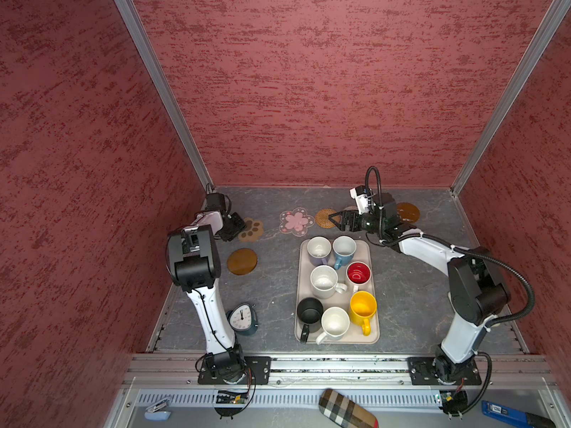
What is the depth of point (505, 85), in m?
0.893
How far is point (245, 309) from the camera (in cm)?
83.2
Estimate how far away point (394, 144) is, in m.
1.077
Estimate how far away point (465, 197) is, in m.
1.209
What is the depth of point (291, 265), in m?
0.984
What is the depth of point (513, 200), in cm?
91.0
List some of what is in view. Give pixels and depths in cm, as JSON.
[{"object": "pink flower coaster", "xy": [296, 222], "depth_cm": 111.3}, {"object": "white mug purple outside", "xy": [319, 248], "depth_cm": 98.9}, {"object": "blue mug", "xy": [344, 247], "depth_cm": 95.7}, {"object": "brown glossy round coaster", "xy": [407, 212], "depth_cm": 113.6}, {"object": "brown wicker round coaster", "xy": [322, 219], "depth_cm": 111.4}, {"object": "yellow mug", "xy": [363, 304], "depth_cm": 86.4}]
